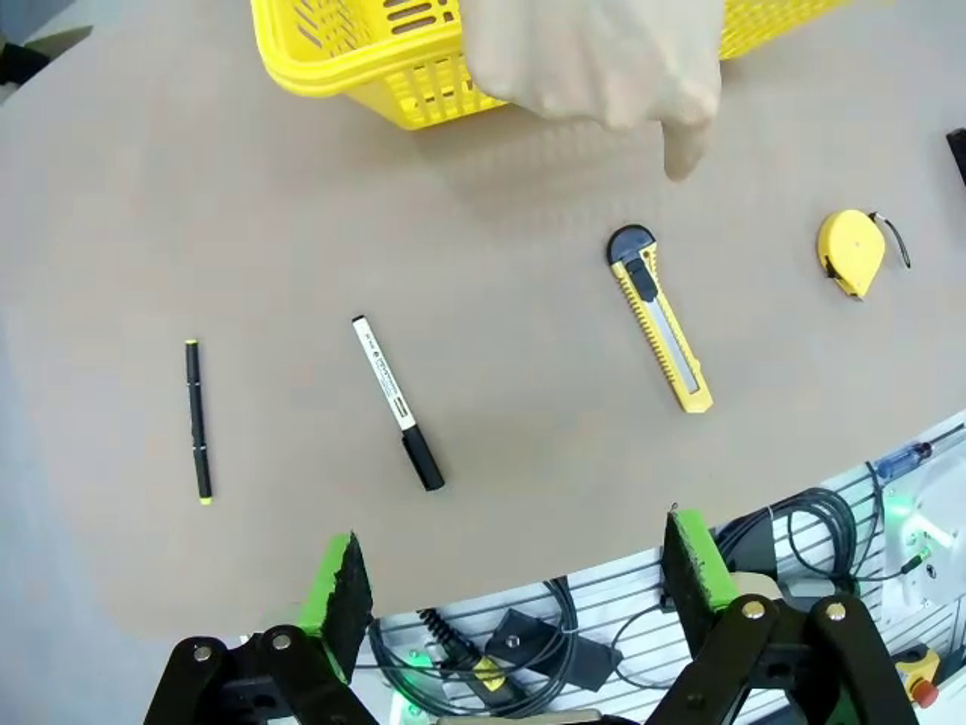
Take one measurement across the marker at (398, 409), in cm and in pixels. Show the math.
Physical size ≈ 13.6 cm
Edges: (354, 318), (436, 488)
Size in pixels = √((436 − 354)² + (488 − 318)²) = 189 px
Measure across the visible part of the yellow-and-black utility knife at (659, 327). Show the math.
Physical size ≈ 14.2 cm
Edges: (624, 227), (689, 411)
Size in pixels = √((689 − 624)² + (411 − 227)²) = 195 px
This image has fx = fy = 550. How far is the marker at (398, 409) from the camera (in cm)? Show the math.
Depth = focal length × physical size / size in pixels = 550 × 13.6 / 189 = 39.6 cm
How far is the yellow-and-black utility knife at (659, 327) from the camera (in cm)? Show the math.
Depth = focal length × physical size / size in pixels = 550 × 14.2 / 195 = 40.1 cm
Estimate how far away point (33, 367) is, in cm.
40.2
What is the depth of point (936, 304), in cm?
37.4
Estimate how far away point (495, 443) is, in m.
0.396
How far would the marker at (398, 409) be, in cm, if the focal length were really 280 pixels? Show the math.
Depth = focal length × physical size / size in pixels = 280 × 13.6 / 189 = 20.1 cm
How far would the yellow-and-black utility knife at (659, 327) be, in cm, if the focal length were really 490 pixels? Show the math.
Depth = focal length × physical size / size in pixels = 490 × 14.2 / 195 = 35.7 cm
